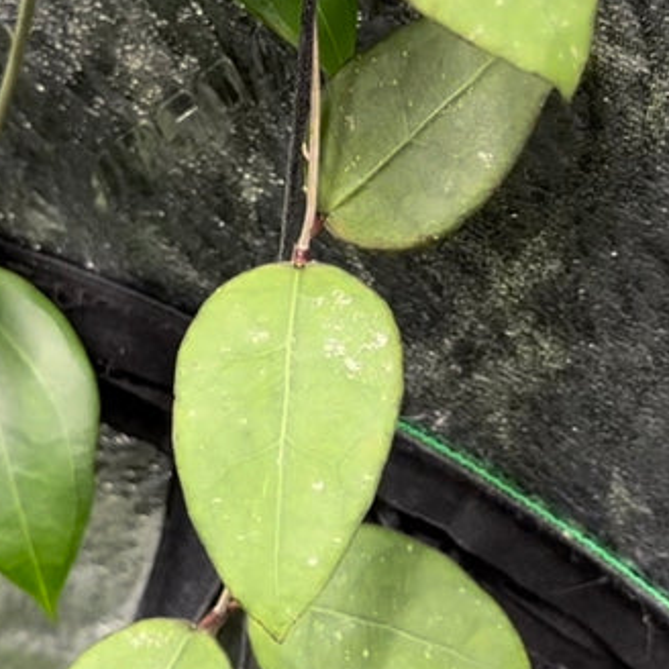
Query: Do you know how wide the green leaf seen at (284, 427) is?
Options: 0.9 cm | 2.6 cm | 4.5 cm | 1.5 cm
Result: 4.5 cm
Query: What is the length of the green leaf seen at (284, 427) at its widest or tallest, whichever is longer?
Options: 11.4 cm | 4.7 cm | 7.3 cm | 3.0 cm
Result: 7.3 cm
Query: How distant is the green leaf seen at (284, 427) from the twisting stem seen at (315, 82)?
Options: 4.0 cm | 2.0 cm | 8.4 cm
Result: 8.4 cm
